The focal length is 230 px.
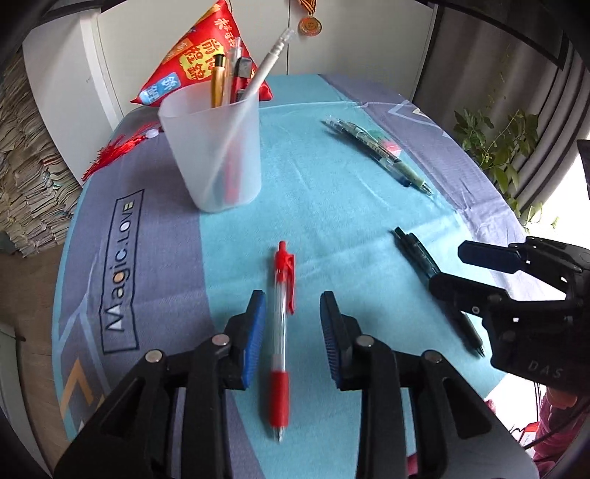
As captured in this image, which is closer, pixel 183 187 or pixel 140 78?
pixel 183 187

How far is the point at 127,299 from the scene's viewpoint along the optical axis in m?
0.136

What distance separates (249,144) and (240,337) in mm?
126

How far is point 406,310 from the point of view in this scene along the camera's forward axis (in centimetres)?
14.7

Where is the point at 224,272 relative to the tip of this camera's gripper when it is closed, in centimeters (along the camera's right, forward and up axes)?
(-5.2, 2.6, 1.2)

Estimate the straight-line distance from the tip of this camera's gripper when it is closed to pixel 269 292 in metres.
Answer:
0.027

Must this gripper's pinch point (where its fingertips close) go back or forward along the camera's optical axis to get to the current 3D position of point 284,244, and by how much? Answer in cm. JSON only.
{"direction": "forward", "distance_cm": 3.3}

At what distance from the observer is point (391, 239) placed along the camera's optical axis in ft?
0.586

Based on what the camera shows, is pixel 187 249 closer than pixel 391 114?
Yes

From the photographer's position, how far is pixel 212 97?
0.463 ft

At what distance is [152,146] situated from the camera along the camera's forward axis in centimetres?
23.9

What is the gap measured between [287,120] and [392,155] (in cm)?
14.5

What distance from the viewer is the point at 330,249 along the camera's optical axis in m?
0.171

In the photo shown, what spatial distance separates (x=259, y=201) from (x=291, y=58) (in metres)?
0.589

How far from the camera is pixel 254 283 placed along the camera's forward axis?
0.503 feet

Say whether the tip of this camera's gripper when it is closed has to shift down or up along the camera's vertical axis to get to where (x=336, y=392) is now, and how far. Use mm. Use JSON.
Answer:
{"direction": "down", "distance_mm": 61}

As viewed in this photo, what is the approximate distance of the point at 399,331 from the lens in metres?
0.139

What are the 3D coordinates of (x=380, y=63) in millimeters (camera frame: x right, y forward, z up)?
(290, 560, 613)

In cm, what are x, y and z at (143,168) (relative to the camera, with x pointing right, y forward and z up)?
(-18.3, 21.6, 8.7)

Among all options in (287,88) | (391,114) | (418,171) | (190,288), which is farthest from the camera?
(287,88)

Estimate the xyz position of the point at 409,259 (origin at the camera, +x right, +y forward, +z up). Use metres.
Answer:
(0.093, 0.169, -0.015)

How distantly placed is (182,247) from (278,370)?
0.386 ft

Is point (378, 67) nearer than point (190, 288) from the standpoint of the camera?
No

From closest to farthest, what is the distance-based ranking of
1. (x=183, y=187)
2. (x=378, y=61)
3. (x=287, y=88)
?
1. (x=183, y=187)
2. (x=287, y=88)
3. (x=378, y=61)

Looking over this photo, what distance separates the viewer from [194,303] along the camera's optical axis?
142mm

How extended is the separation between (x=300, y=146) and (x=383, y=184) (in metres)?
0.101

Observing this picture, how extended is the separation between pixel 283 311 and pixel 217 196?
103mm
